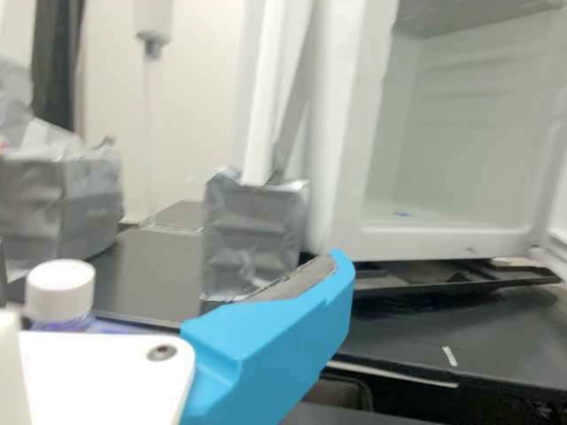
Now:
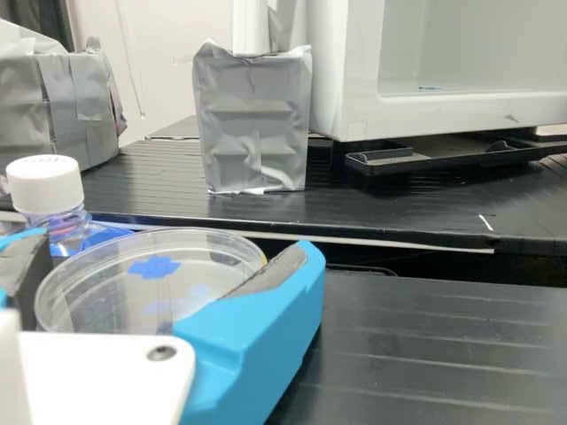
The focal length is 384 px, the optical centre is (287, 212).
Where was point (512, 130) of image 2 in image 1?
[472, 260]
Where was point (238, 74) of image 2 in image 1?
[243, 199]
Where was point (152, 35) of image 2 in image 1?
[155, 120]
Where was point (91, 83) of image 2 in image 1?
[105, 182]
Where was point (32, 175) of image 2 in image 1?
[53, 285]
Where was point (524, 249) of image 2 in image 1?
[481, 386]
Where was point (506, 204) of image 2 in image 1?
[467, 336]
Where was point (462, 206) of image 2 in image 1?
[429, 335]
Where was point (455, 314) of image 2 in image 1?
out of view
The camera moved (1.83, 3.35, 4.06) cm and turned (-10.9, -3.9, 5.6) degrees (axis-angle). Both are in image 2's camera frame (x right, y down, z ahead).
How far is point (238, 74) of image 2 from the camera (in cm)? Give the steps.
In image 1: (243, 199)
Lens distortion: small
Corrected for the turn = (243, 199) rotated by (10.9, 3.9, -5.6) degrees = (264, 128)
Disparity in y = 128 - 74 = 54 px
Pixels from centre = 128 - 212 = -84 px
Depth = (focal length · move down - pixels from centre · move ahead) / disparity = (384 · 3.35 - (-84) · 4.06) / 54 = (1286.4 - (-341.04)) / 54 = 1627.44 / 54 = 30.1 cm
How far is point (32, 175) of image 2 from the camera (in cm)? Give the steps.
In image 1: (53, 285)
Lens distortion: small
Corrected for the turn = (53, 285) rotated by (10.9, 3.9, -5.6) degrees = (96, 230)
Disparity in x = 96 - 32 = 64 px
Pixels from centre = 96 - 287 = -191 px
Depth = (focal length · move right - pixels from centre · move ahead) / disparity = (384 · 1.83 - (-191) · 4.06) / 64 = (702.72 - (-775.46)) / 64 = 1478.18 / 64 = 23.1 cm
